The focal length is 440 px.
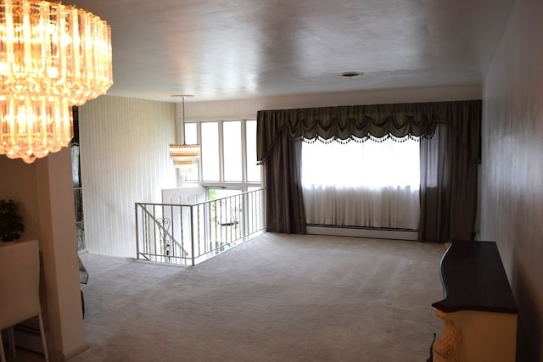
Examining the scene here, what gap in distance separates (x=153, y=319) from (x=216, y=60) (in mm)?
2394

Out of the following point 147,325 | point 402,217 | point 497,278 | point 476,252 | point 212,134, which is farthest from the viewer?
point 212,134

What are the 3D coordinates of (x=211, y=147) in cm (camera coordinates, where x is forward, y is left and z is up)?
(821, 111, 63)

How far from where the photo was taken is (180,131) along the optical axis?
834 centimetres

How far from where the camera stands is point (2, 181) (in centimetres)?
343

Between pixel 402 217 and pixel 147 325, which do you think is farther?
pixel 402 217

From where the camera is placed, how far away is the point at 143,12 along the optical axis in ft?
8.37

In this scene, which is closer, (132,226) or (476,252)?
(476,252)

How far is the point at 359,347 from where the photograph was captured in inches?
132

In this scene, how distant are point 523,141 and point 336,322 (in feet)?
7.35

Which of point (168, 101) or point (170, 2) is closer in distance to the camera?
point (170, 2)

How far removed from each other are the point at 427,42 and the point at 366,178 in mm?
3694

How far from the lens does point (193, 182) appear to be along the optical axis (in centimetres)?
838

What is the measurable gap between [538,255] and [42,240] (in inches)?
122

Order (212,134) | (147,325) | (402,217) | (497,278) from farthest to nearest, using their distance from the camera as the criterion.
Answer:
(212,134) → (402,217) → (147,325) → (497,278)

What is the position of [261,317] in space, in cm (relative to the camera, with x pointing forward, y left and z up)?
(393, 9, -121)

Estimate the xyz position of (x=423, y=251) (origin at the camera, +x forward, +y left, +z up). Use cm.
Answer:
(611, -210, -97)

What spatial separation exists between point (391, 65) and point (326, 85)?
61.5 inches

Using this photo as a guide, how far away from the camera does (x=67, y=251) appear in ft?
10.8

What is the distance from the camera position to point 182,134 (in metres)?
8.32

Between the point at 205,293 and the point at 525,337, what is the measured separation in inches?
120

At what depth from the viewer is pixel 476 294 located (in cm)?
186

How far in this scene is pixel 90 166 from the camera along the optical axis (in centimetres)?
650
